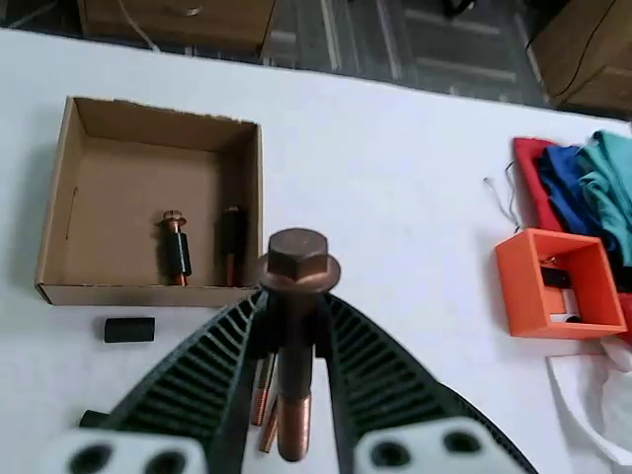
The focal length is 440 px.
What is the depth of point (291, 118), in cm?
50.1
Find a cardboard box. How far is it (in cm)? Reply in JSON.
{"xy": [59, 197], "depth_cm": 35.0}
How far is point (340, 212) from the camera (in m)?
0.465
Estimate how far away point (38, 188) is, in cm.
37.7
